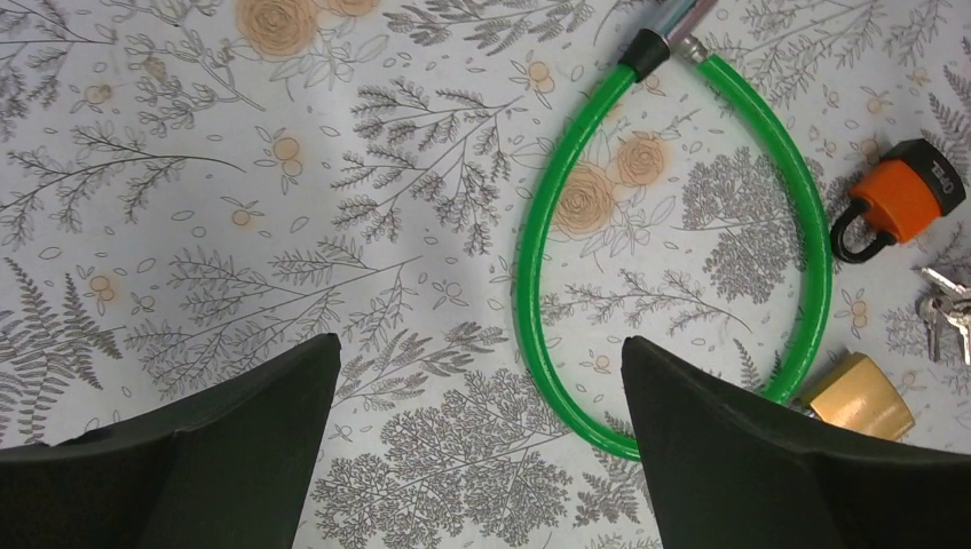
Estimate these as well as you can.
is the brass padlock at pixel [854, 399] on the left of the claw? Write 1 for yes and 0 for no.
0

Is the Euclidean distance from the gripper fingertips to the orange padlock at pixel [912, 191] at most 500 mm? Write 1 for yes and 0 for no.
1

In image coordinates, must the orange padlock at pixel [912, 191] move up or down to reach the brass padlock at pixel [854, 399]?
down

